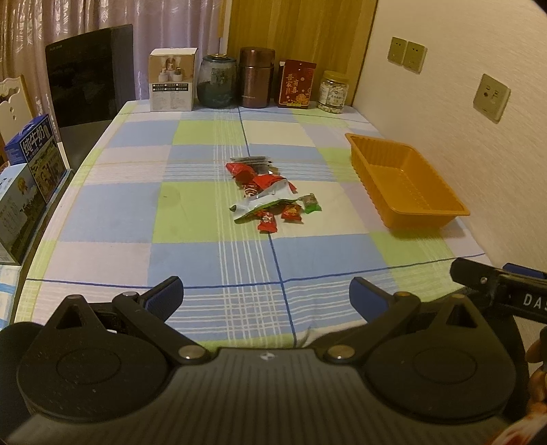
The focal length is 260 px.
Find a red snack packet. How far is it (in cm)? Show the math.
Location: (266, 224)
Endpoints: (266, 210), (267, 232)
Apparent span = √((267 − 266)² + (232 − 210)²) = 22 px
Real span ≈ 3.4 cm
Depth = focal length × real span ÷ apparent span = 260 × 3.4 ÷ 22 = 40.2 cm
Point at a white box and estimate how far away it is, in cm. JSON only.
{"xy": [171, 67], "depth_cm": 59.6}
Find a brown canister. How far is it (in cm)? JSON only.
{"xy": [255, 61], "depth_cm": 66.7}
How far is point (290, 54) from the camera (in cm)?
74.6
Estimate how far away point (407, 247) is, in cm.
39.8
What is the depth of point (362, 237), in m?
0.41
